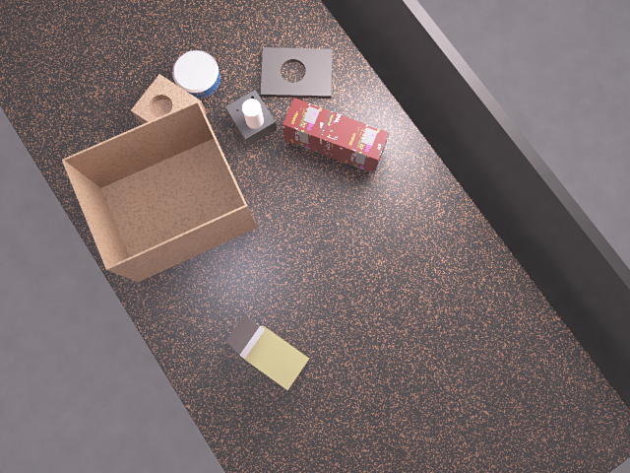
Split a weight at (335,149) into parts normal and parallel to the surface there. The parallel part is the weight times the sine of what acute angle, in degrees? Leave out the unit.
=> 89
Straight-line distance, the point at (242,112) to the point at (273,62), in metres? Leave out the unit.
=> 0.127
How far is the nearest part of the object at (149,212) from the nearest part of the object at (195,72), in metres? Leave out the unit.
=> 0.079
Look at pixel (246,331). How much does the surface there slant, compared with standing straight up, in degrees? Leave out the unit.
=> 32
